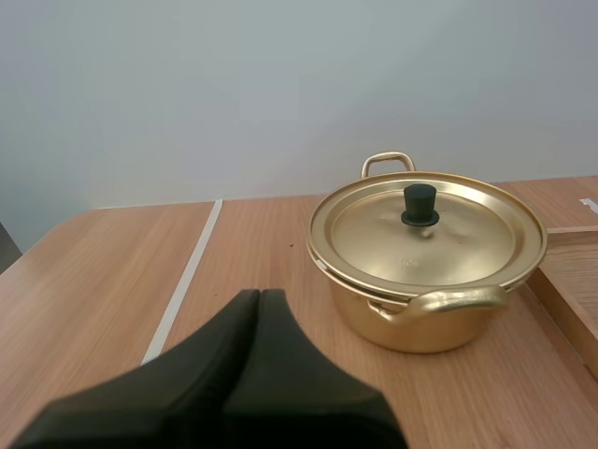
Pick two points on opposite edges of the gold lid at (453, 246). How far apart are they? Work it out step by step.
Actual span ≈ 16.6 cm
Edge pixels: (323, 200), (529, 273)
Span in pixels = √((529 - 323)² + (273 - 200)²) = 219 px
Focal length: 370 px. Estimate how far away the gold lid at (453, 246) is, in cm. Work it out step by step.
Distance from the camera = focal length × actual span / span in pixels = 370 × 16.6 / 219 = 28.0 cm
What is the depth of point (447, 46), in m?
0.394
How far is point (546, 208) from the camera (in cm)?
41.7
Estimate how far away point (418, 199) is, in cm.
26.0
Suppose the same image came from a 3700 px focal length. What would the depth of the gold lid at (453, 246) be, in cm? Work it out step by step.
Distance from the camera = focal length × actual span / span in pixels = 3700 × 16.6 / 219 = 280.5 cm
